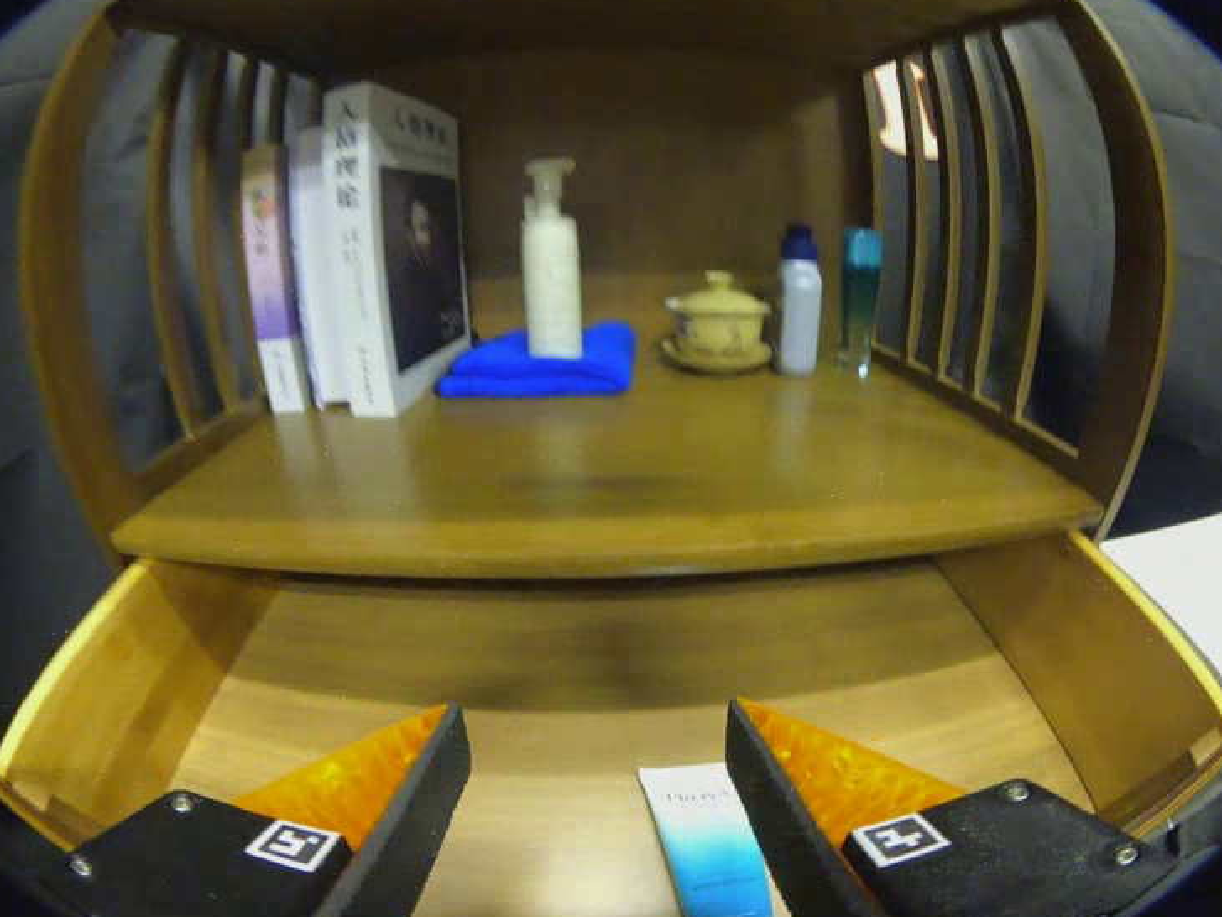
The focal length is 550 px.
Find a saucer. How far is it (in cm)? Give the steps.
Position in the image: (684, 360)
Edges: (664, 352), (770, 360)
Apparent span = √((770 − 664)² + (360 − 352)²) = 106 px
Actual span ≈ 8.2 cm
Depth = focal length × actual span / apparent span = 550 × 8.2 / 106 = 42.5 cm
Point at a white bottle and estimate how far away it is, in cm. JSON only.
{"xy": [549, 229], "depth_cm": 36.3}
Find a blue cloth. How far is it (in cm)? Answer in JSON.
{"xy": [497, 368], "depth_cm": 37.5}
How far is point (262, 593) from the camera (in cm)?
32.2
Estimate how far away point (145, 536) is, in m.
0.207
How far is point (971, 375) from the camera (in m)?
0.321
